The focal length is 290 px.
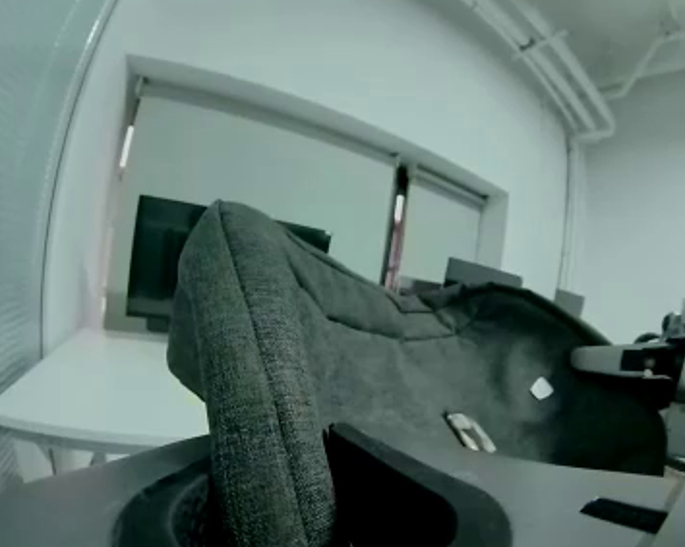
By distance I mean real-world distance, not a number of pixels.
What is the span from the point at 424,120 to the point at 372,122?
1.121 ft

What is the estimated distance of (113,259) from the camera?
36.28 inches

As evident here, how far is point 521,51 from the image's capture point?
5.280ft

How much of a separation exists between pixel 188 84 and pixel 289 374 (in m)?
1.331

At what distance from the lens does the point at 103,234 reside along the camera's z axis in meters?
0.896

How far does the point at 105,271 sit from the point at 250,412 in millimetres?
1219

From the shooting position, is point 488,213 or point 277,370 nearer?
point 277,370

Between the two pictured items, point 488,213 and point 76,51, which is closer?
point 76,51

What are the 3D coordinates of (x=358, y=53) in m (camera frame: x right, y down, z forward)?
(0.106, -1.034, 1.203)

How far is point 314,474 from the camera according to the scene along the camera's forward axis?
0.240ft

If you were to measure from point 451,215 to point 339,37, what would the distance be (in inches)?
47.30

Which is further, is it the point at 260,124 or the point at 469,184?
the point at 469,184

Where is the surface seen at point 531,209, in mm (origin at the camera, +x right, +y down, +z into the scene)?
(1388, -466, 1991)

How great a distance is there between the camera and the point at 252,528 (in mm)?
59

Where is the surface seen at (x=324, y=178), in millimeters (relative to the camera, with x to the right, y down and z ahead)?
(-79, -443, 1329)

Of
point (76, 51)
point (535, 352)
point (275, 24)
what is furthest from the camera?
point (275, 24)

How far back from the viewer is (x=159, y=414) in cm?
46.3

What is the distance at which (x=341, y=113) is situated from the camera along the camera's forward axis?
3.868 ft

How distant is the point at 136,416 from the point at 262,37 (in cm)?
136.5

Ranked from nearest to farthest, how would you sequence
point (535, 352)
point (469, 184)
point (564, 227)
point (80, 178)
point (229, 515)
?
point (229, 515) < point (535, 352) < point (80, 178) < point (469, 184) < point (564, 227)

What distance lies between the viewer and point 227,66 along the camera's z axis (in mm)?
927

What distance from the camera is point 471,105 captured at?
159.9 cm

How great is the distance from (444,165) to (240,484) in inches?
69.01
